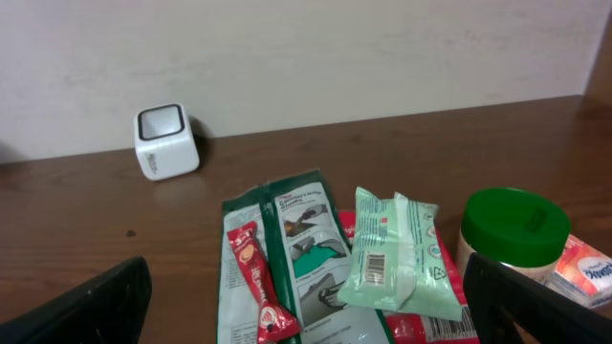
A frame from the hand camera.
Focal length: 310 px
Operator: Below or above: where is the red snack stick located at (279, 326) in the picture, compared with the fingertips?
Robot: Below
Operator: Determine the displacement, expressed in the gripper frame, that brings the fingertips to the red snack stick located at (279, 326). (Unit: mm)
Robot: Left 18 millimetres, then down 129 millimetres, then forward 88 millimetres
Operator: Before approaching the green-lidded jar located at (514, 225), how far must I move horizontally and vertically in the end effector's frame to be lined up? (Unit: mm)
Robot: Right 151 millimetres, then down 56 millimetres
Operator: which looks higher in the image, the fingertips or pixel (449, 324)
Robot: The fingertips
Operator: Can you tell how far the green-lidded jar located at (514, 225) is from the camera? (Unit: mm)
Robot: About 220 millimetres
